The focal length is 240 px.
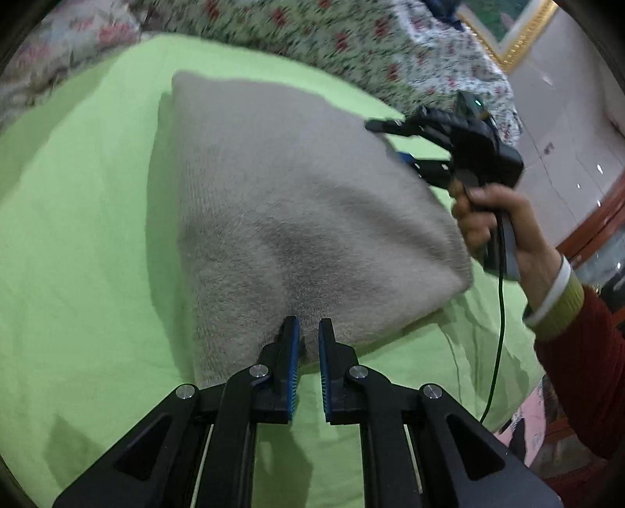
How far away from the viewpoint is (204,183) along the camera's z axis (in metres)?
0.113

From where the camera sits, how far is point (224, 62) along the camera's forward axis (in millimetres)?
279

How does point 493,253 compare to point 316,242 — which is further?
point 493,253

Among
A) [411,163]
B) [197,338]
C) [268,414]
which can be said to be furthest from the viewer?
[411,163]

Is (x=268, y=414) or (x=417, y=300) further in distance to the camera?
(x=417, y=300)

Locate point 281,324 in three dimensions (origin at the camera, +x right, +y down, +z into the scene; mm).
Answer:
(-14, 30, 110)

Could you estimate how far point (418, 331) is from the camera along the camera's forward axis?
202mm

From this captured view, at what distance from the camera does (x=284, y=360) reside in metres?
0.085

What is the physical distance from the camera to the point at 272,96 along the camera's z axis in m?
0.199

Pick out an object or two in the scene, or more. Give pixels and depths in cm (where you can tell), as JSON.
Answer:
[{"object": "green cable", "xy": [501, 335]}, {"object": "floral quilt", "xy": [332, 35]}, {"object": "beige-grey knit garment", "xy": [293, 203], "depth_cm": 13.5}, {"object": "green sheet", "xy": [78, 242]}]

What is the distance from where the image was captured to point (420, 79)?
1.464 ft

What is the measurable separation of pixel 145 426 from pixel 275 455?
0.088 m

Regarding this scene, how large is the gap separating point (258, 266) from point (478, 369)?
0.282 meters

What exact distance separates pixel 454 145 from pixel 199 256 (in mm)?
243

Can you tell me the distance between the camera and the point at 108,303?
100mm

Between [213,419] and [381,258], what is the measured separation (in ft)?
0.453

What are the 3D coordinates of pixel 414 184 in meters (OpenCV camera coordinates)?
(0.107, -0.079, 0.222)

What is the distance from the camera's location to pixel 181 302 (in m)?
0.124
